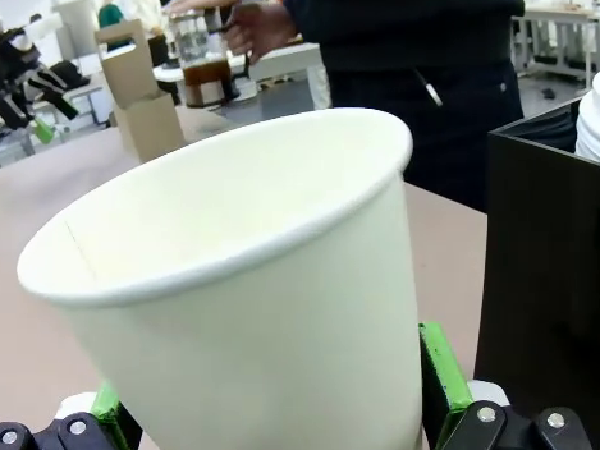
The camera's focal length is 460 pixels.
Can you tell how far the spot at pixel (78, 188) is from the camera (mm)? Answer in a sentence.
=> From the viewpoint of this photo, the spot at pixel (78, 188) is 661 mm away.
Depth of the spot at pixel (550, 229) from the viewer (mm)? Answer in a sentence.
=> The spot at pixel (550, 229) is at a depth of 155 mm.
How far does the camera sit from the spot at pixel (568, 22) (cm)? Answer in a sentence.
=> The spot at pixel (568, 22) lies at roughly 373.3 cm from the camera.
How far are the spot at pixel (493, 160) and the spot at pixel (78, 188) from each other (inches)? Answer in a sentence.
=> The distance of the spot at pixel (493, 160) from the spot at pixel (78, 188) is about 25.3 in.
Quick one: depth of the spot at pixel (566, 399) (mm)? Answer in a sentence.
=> Measured from the camera, the spot at pixel (566, 399) is 170 mm away.
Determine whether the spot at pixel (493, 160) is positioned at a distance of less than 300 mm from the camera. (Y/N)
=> Y
